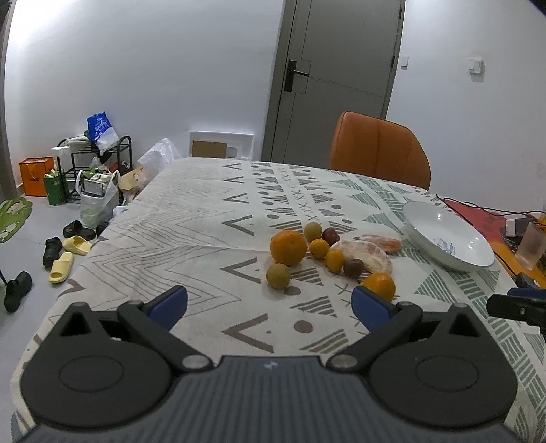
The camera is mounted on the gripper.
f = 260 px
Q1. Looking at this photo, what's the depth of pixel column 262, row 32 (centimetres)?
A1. around 131.9 cm

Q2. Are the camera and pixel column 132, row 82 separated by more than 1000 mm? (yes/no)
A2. yes

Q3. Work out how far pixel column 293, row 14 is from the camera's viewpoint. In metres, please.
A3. around 1.251 m

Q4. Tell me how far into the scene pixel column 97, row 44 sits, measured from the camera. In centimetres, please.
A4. around 116.6 cm

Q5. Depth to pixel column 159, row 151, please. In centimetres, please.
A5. around 148.8 cm

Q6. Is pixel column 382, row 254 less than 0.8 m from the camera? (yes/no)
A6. yes

